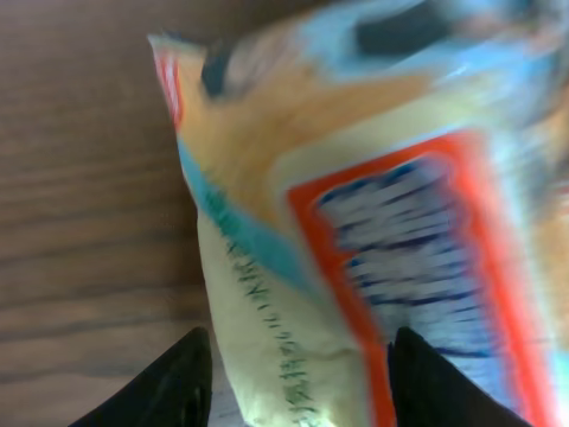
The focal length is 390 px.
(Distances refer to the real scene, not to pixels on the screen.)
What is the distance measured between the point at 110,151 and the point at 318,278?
0.089 metres

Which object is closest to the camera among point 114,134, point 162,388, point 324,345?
point 162,388

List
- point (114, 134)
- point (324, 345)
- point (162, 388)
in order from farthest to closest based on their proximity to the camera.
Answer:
1. point (114, 134)
2. point (324, 345)
3. point (162, 388)

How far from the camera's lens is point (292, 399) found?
0.389 ft

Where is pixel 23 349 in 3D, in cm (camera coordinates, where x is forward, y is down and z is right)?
(13.4, 4.7, -9.0)

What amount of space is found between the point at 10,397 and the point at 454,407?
0.143 metres

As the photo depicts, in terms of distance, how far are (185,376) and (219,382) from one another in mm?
63

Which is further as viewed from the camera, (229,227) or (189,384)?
(229,227)

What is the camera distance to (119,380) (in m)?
0.135

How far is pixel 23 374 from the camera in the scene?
133 millimetres

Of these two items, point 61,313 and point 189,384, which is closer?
point 189,384

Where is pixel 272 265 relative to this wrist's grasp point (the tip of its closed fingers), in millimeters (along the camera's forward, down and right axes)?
(34, -17, -6)

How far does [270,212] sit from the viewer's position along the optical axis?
132 millimetres

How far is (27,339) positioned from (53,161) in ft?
0.207

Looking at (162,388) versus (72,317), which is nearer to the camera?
(162,388)

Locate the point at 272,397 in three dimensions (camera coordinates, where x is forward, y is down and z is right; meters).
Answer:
(0.119, 0.057, -0.004)

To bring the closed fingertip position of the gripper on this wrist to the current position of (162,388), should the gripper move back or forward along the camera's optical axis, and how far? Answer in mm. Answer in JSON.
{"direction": "back", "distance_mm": 26}

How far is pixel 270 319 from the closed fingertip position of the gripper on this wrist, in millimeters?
30

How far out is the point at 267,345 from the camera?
122 millimetres

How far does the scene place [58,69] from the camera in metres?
0.146

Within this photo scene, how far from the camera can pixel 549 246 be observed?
0.150 meters

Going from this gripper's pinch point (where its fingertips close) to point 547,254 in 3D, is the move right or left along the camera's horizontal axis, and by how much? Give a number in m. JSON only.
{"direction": "right", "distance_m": 0.103}

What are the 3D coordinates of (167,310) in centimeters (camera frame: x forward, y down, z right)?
(13.9, 3.4, -4.2)

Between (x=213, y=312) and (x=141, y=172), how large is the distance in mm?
58

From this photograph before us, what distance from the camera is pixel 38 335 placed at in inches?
5.31

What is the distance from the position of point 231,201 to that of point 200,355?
58 millimetres

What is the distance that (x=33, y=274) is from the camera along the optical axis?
0.137 m
